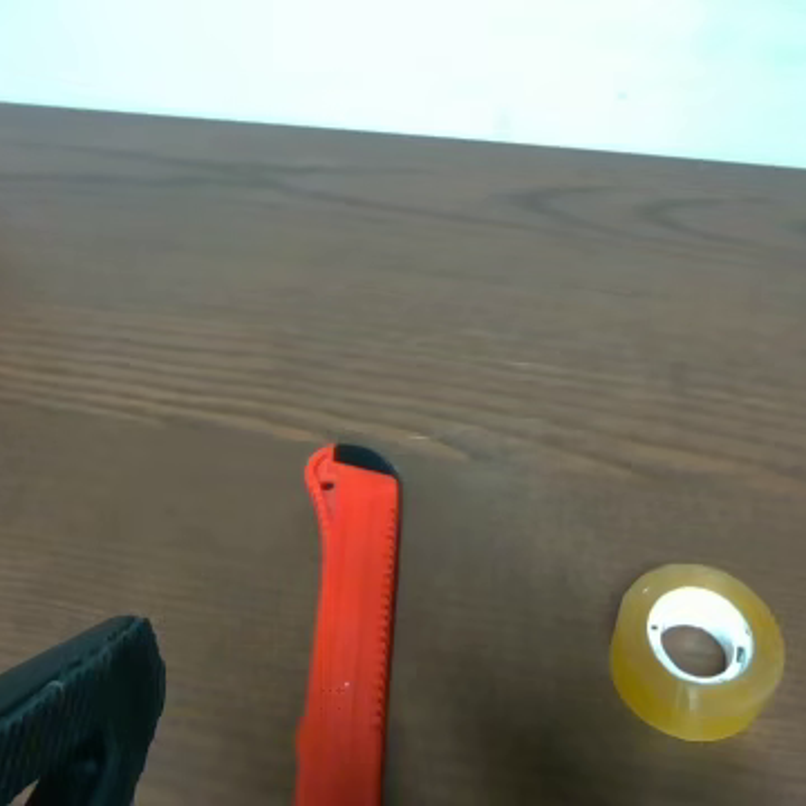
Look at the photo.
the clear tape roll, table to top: 2cm
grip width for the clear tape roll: 6cm
